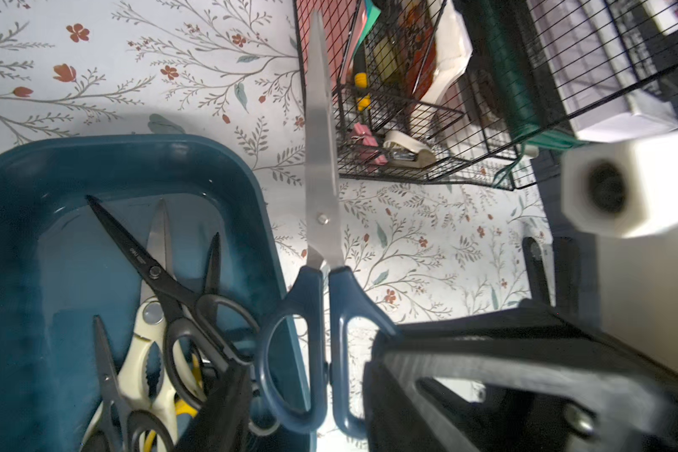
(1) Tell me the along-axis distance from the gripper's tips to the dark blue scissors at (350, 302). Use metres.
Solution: 0.026 metres
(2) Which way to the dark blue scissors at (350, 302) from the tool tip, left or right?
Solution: right
